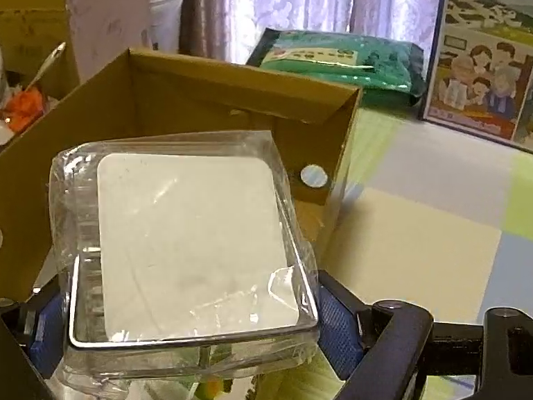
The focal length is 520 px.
Operator: If the robot picked up the white card, which horizontal direction would it need to carry it to reach the green packet?
Robot: right
Operator: If the gripper picked up the cardboard box at <147, 92>, would it bring it closer to the camera or farther from the camera to place it at the white card?
Robot: closer
Operator: Would the robot find the white card too wide for its fingers, which open to 9.9 centimeters?
Robot: no
Operator: For moving the white card to the cardboard box at <147, 92>, state the direction in the image: up or down.
Robot: up
Operator: Getting the cardboard box at <147, 92> to the green packet means moving it which way on screen, right or left?
Robot: right
Operator: In terms of distance from the camera, is the white card closer or farther than the green packet?
Robot: closer
